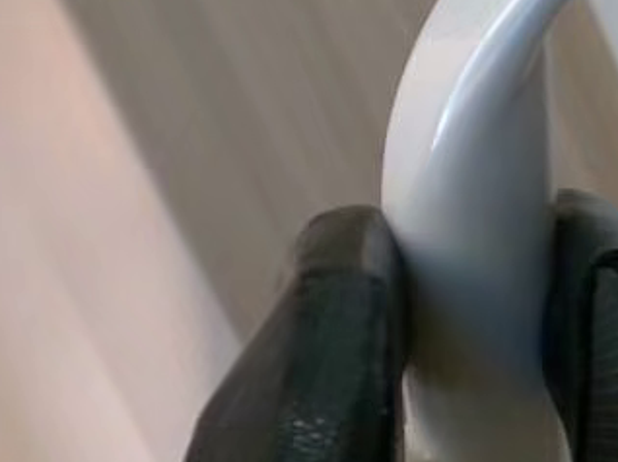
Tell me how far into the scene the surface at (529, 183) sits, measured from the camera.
~0.078 m
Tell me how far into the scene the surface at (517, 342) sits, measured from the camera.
~0.086 m
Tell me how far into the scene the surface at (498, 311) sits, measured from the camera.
~0.084 m
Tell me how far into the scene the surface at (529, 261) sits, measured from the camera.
~0.081 m
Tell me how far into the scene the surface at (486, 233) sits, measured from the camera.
~0.079 m
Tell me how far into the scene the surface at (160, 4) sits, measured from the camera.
~0.837 m
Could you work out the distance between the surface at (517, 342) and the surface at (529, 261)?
~0.010 m
